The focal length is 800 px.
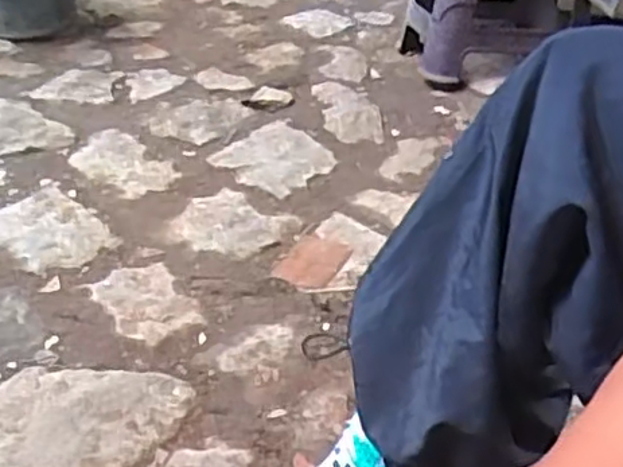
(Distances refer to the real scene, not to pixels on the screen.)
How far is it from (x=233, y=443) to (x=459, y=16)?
2.992ft

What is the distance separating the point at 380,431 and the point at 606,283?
8.23 inches

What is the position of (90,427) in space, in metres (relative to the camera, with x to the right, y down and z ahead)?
(-0.220, 0.192, 0.812)

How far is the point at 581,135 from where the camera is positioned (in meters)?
0.452

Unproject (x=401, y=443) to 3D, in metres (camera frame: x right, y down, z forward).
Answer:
(0.062, 0.145, 0.572)

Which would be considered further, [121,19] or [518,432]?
[121,19]

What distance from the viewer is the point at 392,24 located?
1.747 metres

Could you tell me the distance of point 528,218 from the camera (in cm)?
47.1

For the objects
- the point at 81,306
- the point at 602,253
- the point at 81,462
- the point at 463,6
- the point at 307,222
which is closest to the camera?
the point at 602,253

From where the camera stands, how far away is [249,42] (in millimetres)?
1636

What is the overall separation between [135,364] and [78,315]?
10.9cm

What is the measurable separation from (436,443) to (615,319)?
161 millimetres

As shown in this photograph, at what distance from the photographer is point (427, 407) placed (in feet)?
1.826

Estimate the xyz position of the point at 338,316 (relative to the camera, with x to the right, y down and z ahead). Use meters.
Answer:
(0.033, 0.102, 1.002)

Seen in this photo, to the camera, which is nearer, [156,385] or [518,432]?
[518,432]

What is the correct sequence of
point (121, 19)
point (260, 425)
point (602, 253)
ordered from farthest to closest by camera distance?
point (121, 19) > point (260, 425) > point (602, 253)

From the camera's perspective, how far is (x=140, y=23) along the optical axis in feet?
5.478

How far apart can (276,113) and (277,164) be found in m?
0.188

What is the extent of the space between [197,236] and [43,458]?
1.320 ft

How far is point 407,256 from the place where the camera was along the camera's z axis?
578 mm

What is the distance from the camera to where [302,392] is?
0.906 metres

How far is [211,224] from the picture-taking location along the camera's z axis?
113.2 centimetres

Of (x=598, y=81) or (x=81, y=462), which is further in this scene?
(x=81, y=462)
